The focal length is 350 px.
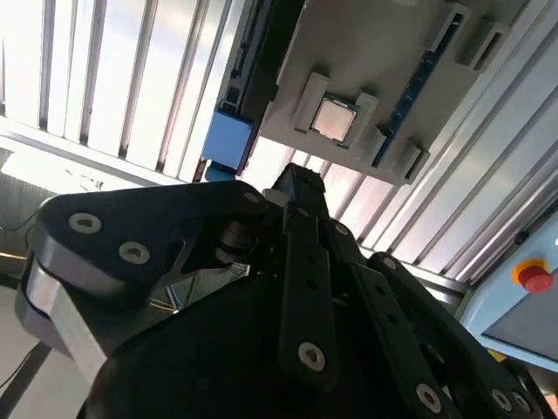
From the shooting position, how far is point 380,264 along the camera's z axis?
0.12 meters

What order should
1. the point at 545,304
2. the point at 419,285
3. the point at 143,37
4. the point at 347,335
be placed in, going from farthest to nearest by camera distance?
the point at 545,304 → the point at 143,37 → the point at 419,285 → the point at 347,335

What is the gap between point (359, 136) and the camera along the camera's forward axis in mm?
323

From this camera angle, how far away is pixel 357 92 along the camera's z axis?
0.31 metres

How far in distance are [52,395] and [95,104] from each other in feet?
4.58

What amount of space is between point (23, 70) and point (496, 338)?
2.017ft

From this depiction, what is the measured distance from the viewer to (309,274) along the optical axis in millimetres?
87

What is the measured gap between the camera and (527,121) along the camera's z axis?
0.33m

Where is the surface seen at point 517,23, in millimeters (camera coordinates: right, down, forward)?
(200, -154, 285)

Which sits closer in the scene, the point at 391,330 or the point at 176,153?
the point at 391,330

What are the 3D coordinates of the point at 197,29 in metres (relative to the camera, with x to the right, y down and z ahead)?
(-0.069, -0.155, 0.298)

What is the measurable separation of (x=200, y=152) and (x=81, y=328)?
0.998 ft

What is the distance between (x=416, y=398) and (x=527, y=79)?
35.0cm

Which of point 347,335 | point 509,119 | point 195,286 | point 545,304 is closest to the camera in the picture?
point 347,335

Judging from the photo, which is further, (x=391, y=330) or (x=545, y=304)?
(x=545, y=304)

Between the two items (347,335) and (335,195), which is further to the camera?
(335,195)

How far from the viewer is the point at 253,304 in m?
0.08

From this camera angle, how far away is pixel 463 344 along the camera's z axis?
94mm

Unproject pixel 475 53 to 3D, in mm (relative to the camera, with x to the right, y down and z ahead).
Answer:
(158, -123, 273)

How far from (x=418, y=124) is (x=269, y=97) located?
208mm

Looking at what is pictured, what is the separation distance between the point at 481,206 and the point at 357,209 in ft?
0.45

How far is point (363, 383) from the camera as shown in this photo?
0.237ft

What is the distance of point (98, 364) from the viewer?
6.3 centimetres
